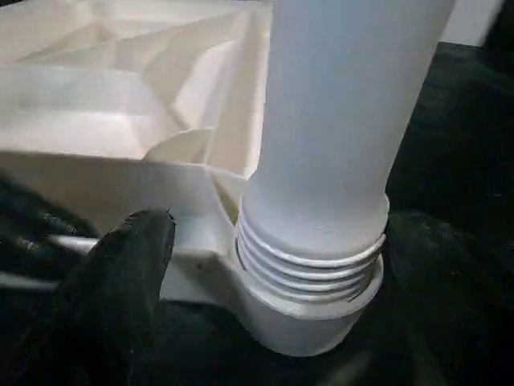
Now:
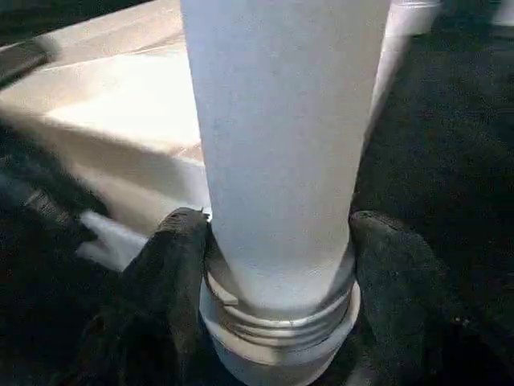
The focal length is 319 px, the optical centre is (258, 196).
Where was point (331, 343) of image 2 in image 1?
on the gripper
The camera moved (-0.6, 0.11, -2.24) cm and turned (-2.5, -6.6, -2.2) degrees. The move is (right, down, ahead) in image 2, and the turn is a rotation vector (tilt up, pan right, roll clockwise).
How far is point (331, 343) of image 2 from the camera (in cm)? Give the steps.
Match in image 1: it moves with the camera, so can't triangulate
Depth by eye ≈ 8.7 cm
